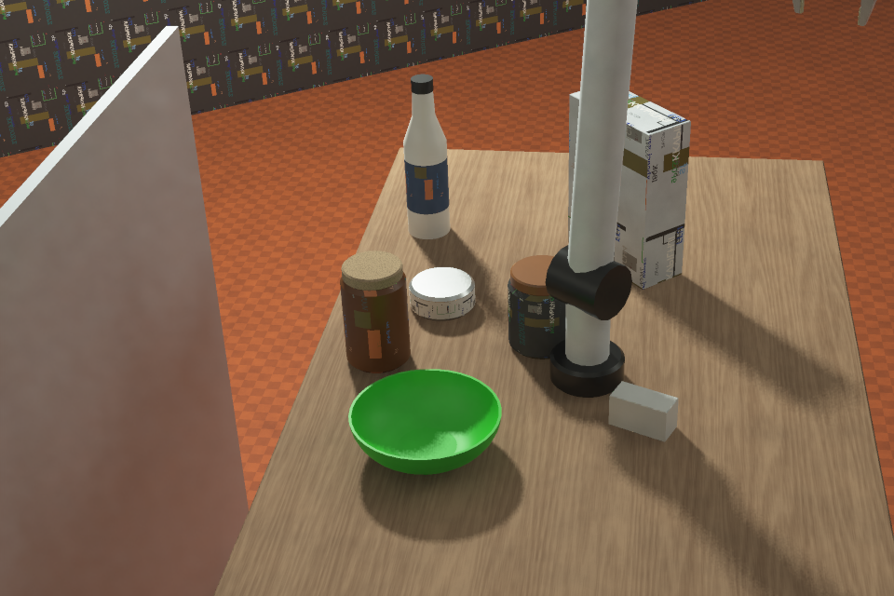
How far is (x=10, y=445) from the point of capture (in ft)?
5.445

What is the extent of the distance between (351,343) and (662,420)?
15.18 inches

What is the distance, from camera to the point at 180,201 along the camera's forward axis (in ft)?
7.258

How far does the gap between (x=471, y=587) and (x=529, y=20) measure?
3736 millimetres

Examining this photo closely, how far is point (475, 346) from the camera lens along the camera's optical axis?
1.703m

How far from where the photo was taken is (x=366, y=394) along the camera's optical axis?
60.87 inches

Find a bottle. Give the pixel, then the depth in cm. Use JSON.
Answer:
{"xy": [426, 165], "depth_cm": 188.2}

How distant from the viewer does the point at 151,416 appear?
6.981 feet

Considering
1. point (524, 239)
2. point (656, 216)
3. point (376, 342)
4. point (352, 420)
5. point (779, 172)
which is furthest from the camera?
point (779, 172)

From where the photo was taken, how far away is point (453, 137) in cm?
420.6

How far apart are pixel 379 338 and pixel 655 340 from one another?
0.346 meters

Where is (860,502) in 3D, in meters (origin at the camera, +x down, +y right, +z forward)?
(0.212, 0.429, 1.426)

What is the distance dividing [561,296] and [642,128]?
0.276 metres

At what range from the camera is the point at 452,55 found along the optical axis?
476.7 cm

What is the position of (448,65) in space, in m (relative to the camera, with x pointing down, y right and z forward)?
(-0.796, 0.005, 4.706)

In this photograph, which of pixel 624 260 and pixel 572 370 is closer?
pixel 572 370

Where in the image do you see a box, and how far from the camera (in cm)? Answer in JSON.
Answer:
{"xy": [643, 411], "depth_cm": 152.0}

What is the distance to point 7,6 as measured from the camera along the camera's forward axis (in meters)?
4.005

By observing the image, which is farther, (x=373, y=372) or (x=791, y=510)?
(x=373, y=372)
